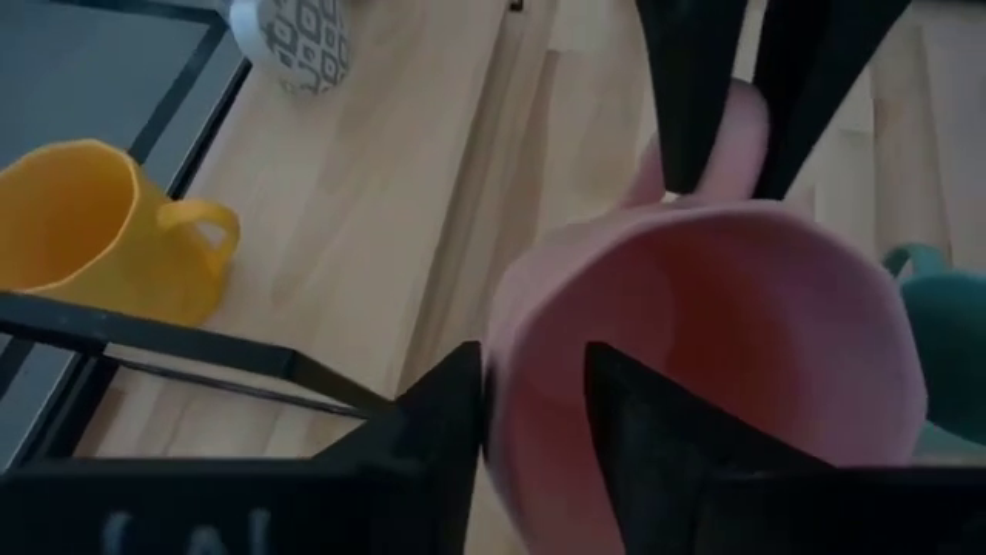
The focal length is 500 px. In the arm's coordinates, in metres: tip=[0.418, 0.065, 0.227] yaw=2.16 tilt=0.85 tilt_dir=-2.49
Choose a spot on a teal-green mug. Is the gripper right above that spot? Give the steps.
Teal-green mug: pixel (943, 292)
Where the gripper would land: (543, 370)
Gap right in the picture ≈ 0.209 m
Gap up in the picture ≈ 0.080 m
Picture right, in the arm's axes = (cos(yaw), sin(yaw)) = (cos(2.16), sin(2.16)) = (-0.556, 0.831)
Picture up, in the arm's axes = (-sin(yaw), cos(yaw)) = (-0.831, -0.556)
Move = gap right · picture right + gap up · picture up = 0.209 · (-0.556, 0.831) + 0.080 · (-0.831, -0.556) = (-0.183, 0.129) m
Goal = tip + move = (0.418, 0.065) + (-0.183, 0.129) = (0.235, 0.194) m
Distance to move = √((-0.183)² + 0.129²) = 0.224 m
Lined up (within 0.02 m)? 0.224 ≥ 0.02, so no
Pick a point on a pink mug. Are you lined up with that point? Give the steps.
Pink mug: pixel (703, 279)
Where the gripper would land: (543, 370)
Gap right in the picture ≈ 0.046 m
Gap up in the picture ≈ 0.031 m
Picture right, in the arm's axes = (cos(yaw), sin(yaw)) = (cos(2.16), sin(2.16)) = (-0.556, 0.831)
Picture up, in the arm's axes = (-sin(yaw), cos(yaw)) = (-0.831, -0.556)
Move = gap right · picture right + gap up · picture up = 0.046 · (-0.556, 0.831) + 0.031 · (-0.831, -0.556) = (-0.051, 0.021) m
Goal = tip + move = (0.418, 0.065) + (-0.051, 0.021) = (0.367, 0.086) m
Distance to move = √((-0.051)² + 0.021²) = 0.055 m
Lined up (within 0.02 m)? 0.055 ≥ 0.02, so no
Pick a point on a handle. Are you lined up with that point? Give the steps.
Handle: pixel (193, 210)
Where the gripper would land: (543, 370)
Gap right in the picture ≈ -0.176 m
Gap up in the picture ≈ 0.121 m
Picture right, in the arm's axes = (cos(yaw), sin(yaw)) = (cos(2.16), sin(2.16)) = (-0.556, 0.831)
Picture up, in the arm's axes = (-sin(yaw), cos(yaw)) = (-0.831, -0.556)
Move = gap right · picture right + gap up · picture up = -0.176 · (-0.556, 0.831) + 0.121 · (-0.831, -0.556) = (-0.003, -0.214) m
Goal = tip + move = (0.418, 0.065) + (-0.003, -0.214) = (0.415, -0.149) m
Distance to move = √((-0.003)² + (-0.214)²) = 0.214 m
Lined up (within 0.02 m)? 0.214 ≥ 0.02, so no
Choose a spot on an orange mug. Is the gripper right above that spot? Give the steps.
Orange mug: pixel (100, 272)
Where the gripper would land: (543, 370)
Gap right in the picture ≈ -0.206 m
Gap up in the picture ≈ 0.082 m
Picture right, in the arm's axes = (cos(yaw), sin(yaw)) = (cos(2.16), sin(2.16)) = (-0.556, 0.831)
Picture up, in the arm's axes = (-sin(yaw), cos(yaw)) = (-0.831, -0.556)
Move = gap right · picture right + gap up · picture up = -0.206 · (-0.556, 0.831) + 0.082 · (-0.831, -0.556) = (0.046, -0.217) m
Goal = tip + move = (0.418, 0.065) + (0.046, -0.217) = (0.464, -0.152) m
Distance to move = √(0.046² + (-0.217)²) = 0.222 m
Lined up (within 0.02 m)? 0.222 ≥ 0.02, so no
